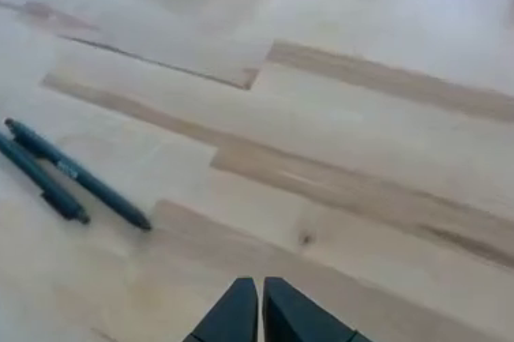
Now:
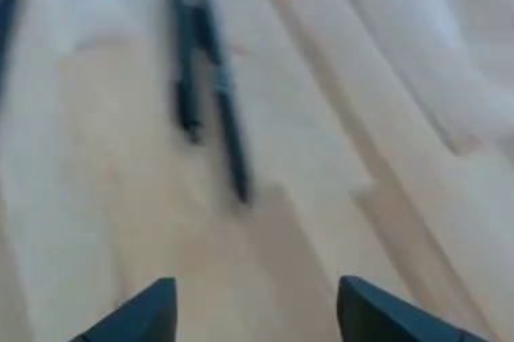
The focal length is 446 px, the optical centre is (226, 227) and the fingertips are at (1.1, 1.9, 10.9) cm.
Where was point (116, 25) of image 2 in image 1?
out of view
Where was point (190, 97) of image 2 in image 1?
[59, 197]
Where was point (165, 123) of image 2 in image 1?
[56, 224]
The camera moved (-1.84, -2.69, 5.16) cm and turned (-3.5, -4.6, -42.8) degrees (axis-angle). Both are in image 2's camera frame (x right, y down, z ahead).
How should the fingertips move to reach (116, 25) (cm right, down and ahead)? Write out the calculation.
Same point in image 1: out of view, so can't triangulate
Depth by eye ≈ 26.4 cm
Right of the camera ≈ -6.6 cm
Down from the camera ≈ -12.1 cm
Offset = (right, down, depth) − fingertips = (-6.6, -12.1, 26.4) − (1.1, 1.9, 10.9) = (-7.7, -14.0, 15.5) cm
Would the fingertips close on that exact spot? no
